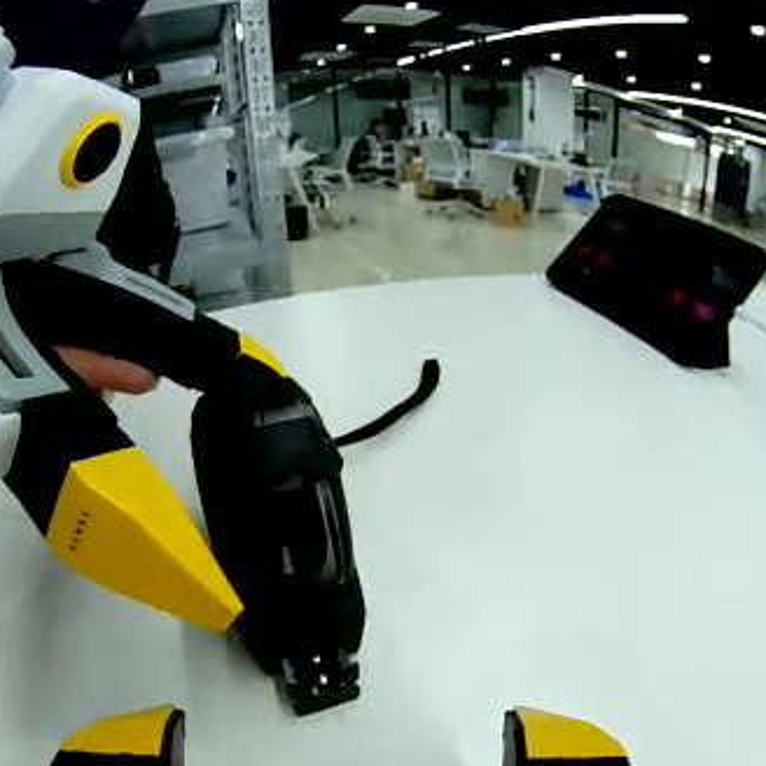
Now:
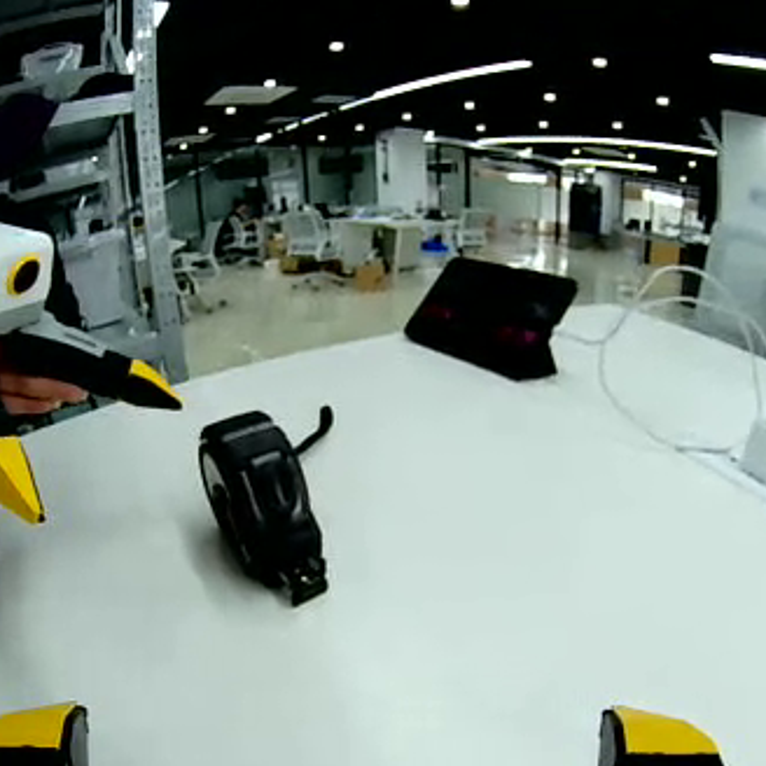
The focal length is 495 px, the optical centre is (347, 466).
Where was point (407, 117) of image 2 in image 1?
[556, 57]
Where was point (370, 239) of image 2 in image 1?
[511, 174]
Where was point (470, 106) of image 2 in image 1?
[622, 55]
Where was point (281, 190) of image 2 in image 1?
[422, 115]
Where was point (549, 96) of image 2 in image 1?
[704, 58]
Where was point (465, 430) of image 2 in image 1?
[619, 433]
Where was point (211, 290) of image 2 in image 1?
[341, 206]
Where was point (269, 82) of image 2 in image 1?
[411, 5]
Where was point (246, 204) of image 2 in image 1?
[384, 124]
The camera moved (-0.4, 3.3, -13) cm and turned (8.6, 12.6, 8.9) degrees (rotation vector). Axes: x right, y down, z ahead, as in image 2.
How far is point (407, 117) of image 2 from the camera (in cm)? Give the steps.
Same point in image 1: (556, 57)
Lens distortion: too large to triangulate
Depth: about 488.1 cm
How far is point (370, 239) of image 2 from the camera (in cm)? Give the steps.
Same point in image 1: (511, 174)
Lens distortion: too large to triangulate
Depth: about 412.1 cm
